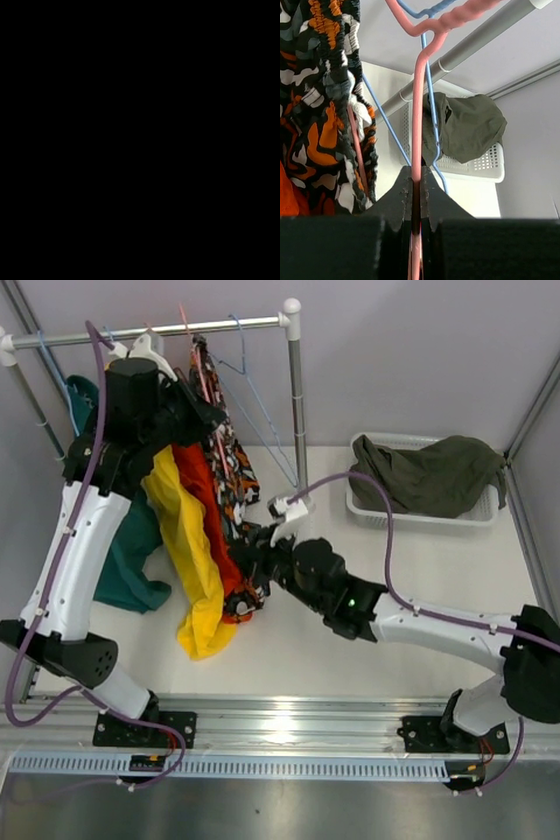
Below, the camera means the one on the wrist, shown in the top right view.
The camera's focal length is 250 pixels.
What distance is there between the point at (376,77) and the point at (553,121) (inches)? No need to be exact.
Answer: 23
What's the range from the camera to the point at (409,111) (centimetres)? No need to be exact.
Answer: 59
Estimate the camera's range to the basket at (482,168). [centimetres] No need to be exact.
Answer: 79
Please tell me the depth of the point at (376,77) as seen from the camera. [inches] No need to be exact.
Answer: 26
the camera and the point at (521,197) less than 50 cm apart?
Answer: no
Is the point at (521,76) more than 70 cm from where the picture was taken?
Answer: yes
